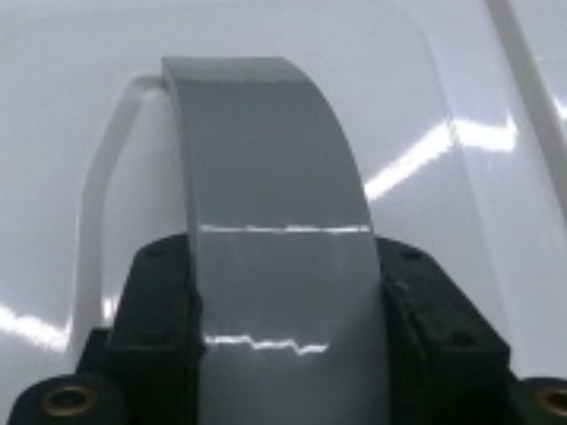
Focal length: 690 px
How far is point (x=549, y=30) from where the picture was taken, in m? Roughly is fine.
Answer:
0.24 m
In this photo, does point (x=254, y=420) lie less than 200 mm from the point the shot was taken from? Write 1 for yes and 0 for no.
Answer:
1
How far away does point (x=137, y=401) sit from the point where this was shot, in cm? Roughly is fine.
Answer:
7 cm
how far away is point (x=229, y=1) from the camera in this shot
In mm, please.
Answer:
258 mm
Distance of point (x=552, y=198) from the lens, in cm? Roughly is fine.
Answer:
22 cm
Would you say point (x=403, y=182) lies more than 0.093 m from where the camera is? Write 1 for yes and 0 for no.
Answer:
1
